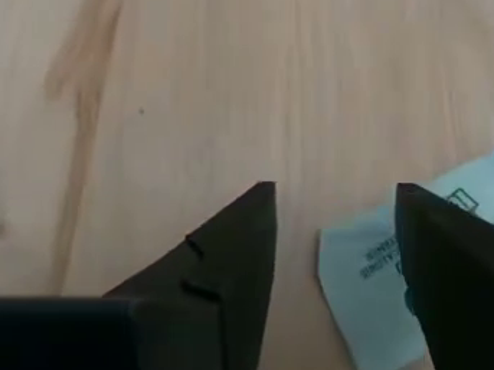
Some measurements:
lateral correction for the packet at (369, 300) (millimeters; positive means right):
8
the packet at (369, 300) camera depth (millimeters):
102
